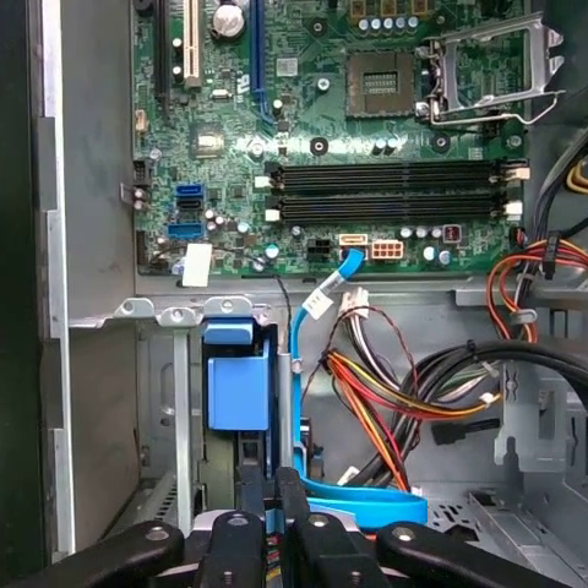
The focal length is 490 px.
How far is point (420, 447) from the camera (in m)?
0.323
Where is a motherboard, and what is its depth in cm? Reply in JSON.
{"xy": [294, 146], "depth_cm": 30.8}
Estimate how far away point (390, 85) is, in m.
0.301
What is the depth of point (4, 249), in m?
0.163
